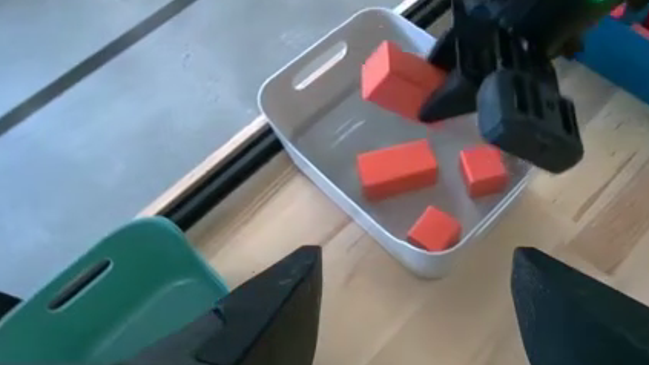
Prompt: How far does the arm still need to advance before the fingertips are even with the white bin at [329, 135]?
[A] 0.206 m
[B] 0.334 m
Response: B

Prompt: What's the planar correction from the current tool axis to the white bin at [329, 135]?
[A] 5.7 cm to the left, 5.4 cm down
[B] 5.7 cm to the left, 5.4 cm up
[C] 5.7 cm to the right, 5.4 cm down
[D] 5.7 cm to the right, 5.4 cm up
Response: A

